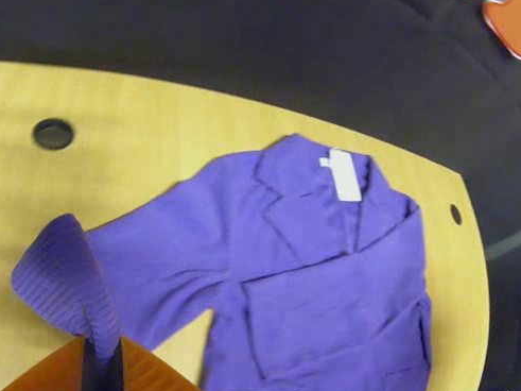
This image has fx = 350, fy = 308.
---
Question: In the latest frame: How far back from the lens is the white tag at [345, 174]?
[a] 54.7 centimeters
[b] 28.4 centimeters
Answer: a

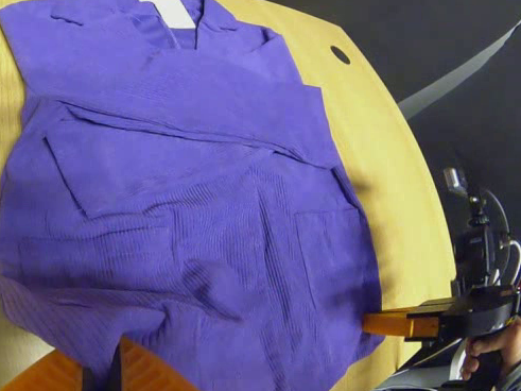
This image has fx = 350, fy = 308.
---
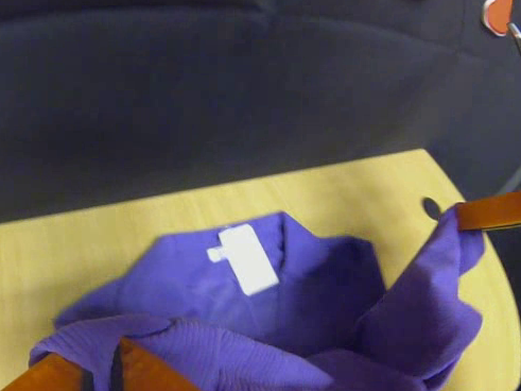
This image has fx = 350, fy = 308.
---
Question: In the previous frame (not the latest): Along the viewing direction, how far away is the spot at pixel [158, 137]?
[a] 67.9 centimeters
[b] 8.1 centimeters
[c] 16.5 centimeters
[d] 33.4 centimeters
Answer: d

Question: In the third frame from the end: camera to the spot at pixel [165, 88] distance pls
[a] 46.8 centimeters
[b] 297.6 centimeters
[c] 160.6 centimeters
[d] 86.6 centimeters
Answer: a

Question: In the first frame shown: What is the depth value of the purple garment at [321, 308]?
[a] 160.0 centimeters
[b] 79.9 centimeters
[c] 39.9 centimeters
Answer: c

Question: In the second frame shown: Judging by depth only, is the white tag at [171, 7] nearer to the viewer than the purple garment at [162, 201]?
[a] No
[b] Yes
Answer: a

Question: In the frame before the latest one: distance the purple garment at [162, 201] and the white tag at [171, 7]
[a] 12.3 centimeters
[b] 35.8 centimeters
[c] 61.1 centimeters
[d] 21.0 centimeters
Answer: b

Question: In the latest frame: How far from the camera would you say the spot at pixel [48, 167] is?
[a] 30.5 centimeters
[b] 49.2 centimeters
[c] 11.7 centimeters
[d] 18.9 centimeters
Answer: a

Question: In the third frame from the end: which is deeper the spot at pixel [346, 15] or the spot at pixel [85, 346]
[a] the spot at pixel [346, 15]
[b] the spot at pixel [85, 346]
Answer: a

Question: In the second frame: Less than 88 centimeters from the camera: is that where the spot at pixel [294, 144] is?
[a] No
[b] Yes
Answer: b

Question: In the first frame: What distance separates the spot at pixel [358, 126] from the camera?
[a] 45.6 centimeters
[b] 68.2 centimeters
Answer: b

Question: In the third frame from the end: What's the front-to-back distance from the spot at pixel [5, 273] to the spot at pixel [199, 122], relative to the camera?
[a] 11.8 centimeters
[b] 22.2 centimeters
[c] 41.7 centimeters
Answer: b

